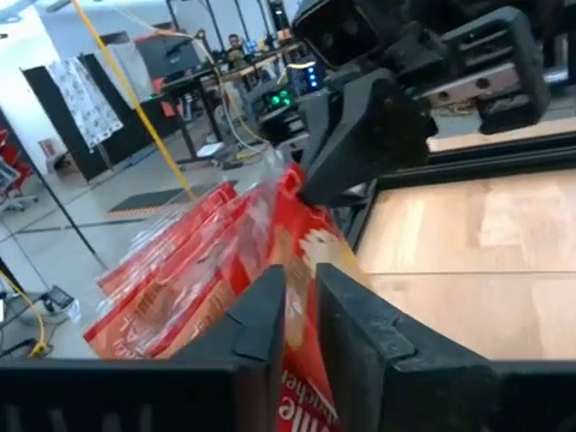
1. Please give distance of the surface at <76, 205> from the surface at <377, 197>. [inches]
184.9in
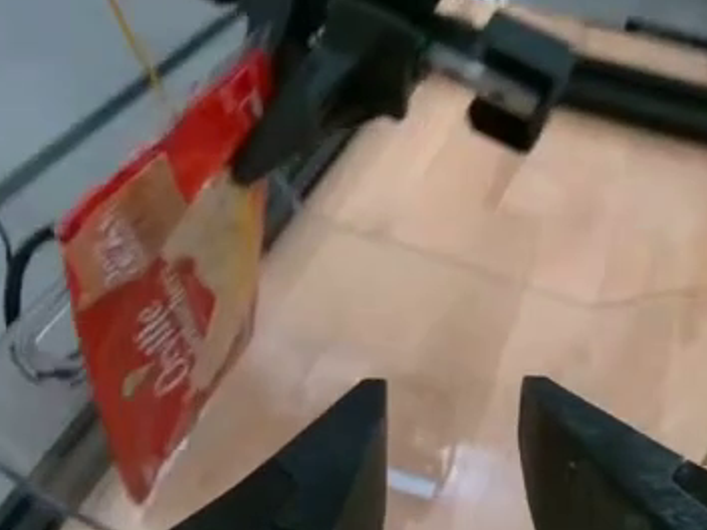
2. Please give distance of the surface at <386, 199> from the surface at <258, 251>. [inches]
7.4in
